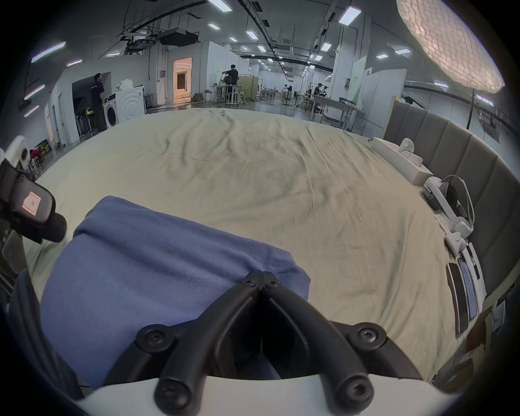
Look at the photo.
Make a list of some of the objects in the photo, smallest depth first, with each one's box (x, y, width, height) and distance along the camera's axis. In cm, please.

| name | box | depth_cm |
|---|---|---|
| metal table | [311, 95, 49, 34] | 247.5 |
| metal table | [213, 84, 33, 21] | 499.0 |
| metal table | [261, 88, 14, 13] | 536.4 |

